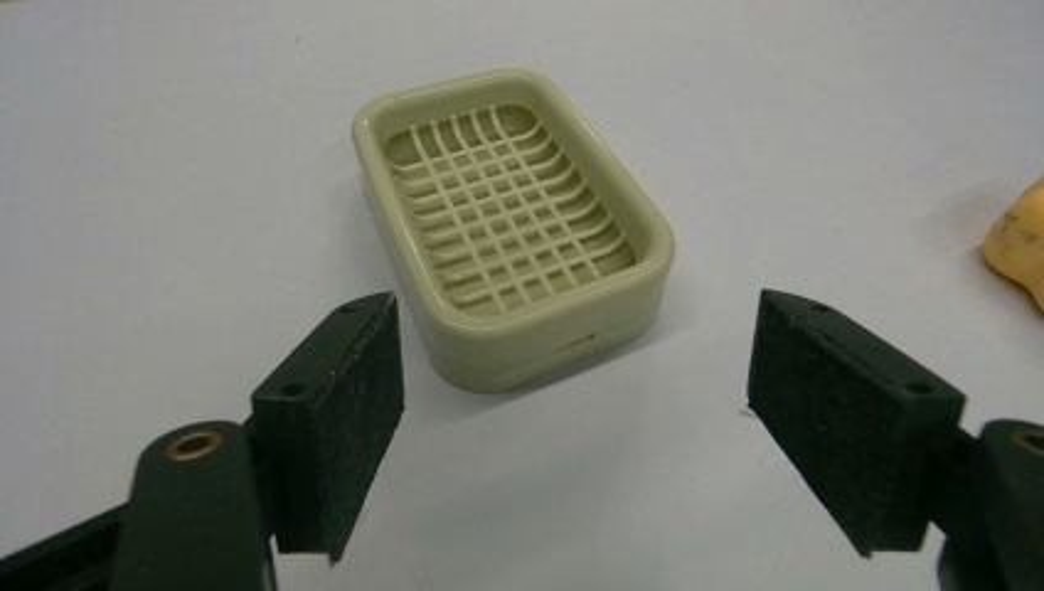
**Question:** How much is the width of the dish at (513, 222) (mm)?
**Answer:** 86 mm.

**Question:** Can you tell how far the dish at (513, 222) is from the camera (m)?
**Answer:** 0.195 m.

